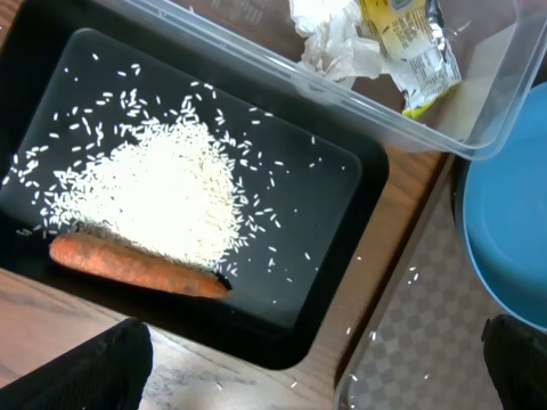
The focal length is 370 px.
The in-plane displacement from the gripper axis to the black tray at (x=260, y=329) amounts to 4.4 cm to the left and 15.3 cm down.
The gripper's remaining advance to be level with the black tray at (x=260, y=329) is 15.7 cm.
